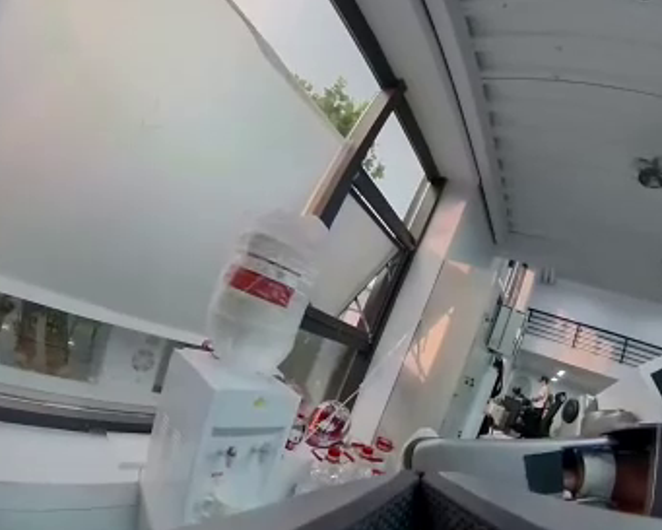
(1) depth of the spot at pixel 329,439
A rough figure will do.
Solution: 5 ft
(2) Are the camera and the spot at pixel 548,88 separated by more than 2 ft? Write 1 for yes and 0 for no.
Solution: 1
(3) Give the depth of the spot at pixel 348,309 relative to the camera. A rough figure will do.
Solution: 7 ft
(4) How far from the camera would you say the spot at pixel 352,160 is? A rough figure will do.
Solution: 5 ft
